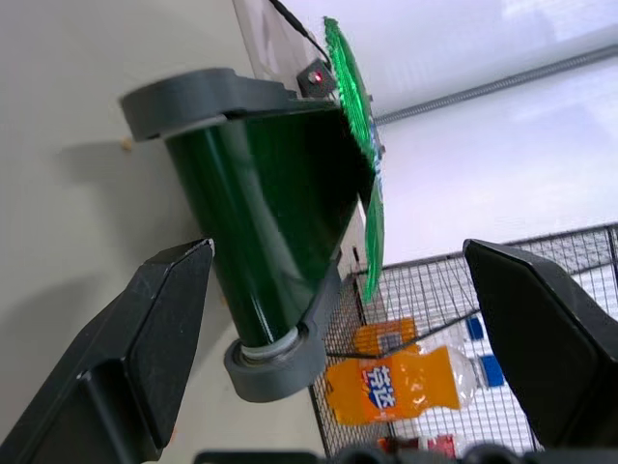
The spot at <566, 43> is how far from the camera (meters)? Roughly 0.744 meters.
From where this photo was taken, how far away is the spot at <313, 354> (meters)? I'd say 0.150 meters.
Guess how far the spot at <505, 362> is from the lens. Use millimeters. It's roughly 87 millimeters from the lens.
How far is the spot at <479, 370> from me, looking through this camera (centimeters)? Roughly 34.9 centimeters from the viewpoint.
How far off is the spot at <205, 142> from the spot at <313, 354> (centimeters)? Around 8.9 centimeters.
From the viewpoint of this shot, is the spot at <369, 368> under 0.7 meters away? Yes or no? Yes
